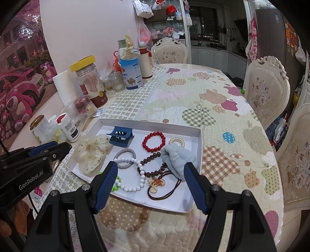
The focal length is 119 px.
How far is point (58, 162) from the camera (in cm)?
31.8
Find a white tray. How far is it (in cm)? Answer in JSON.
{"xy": [151, 123], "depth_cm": 33.8}
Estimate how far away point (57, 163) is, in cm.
31.6
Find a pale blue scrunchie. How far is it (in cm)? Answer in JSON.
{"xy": [178, 157], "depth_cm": 23.6}
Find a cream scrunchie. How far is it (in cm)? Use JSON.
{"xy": [93, 155], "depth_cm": 28.9}
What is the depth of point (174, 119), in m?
0.379
